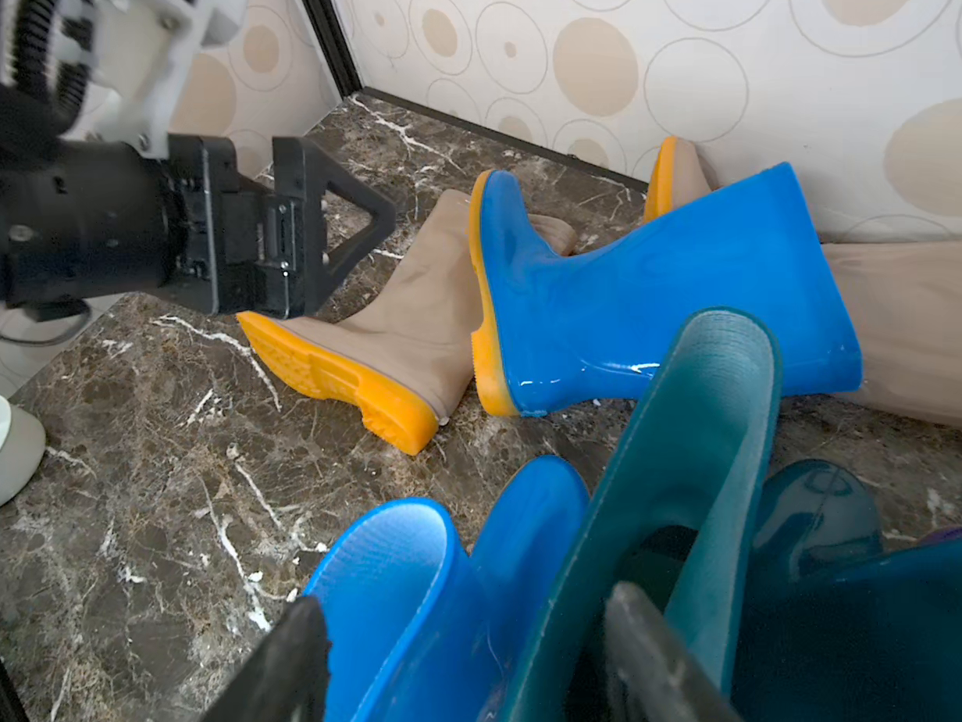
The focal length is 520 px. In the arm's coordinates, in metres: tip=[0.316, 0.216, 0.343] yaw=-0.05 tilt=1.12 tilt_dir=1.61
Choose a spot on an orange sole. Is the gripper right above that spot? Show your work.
Orange sole: at (324, 375)
Spot straight below the gripper: (507, 661)
Error right in the picture ≈ -0.185 m
Error up in the picture ≈ 0.231 m
Picture right, in the arm's axes = (cos(yaw), sin(yaw)) = (cos(-0.05), sin(-0.05)) = (0.999, -0.050)
Picture up, in the arm's axes = (-sin(yaw), cos(yaw)) = (0.050, 0.999)
Move = error right * picture right + error up * picture up = -0.185 * (0.999, -0.050) + 0.231 * (0.050, 0.999) = (-0.173, 0.240) m
Goal = tip + move = (0.316, 0.216) + (-0.173, 0.240) = (0.143, 0.456) m
Distance to move = sqrt((-0.173)^2 + 0.240^2) = 0.296 m
Lined up (within 0.02 m)? 0.296 >= 0.02, so no
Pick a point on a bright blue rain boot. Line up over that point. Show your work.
Bright blue rain boot: at (585, 319)
Spot straight below the gripper: (507, 661)
Error right in the picture ≈ 0.050 m
Error up in the picture ≈ 0.246 m
Picture right, in the arm's axes = (cos(yaw), sin(yaw)) = (cos(-0.05), sin(-0.05)) = (0.999, -0.050)
Picture up, in the arm's axes = (-sin(yaw), cos(yaw)) = (0.050, 0.999)
Move = error right * picture right + error up * picture up = 0.050 * (0.999, -0.050) + 0.246 * (0.050, 0.999) = (0.062, 0.243) m
Goal = tip + move = (0.316, 0.216) + (0.062, 0.243) = (0.378, 0.459) m
Distance to move = sqrt(0.062^2 + 0.243^2) = 0.251 m
Lined up already (within 0.02 m)? 0.251 >= 0.02, so no
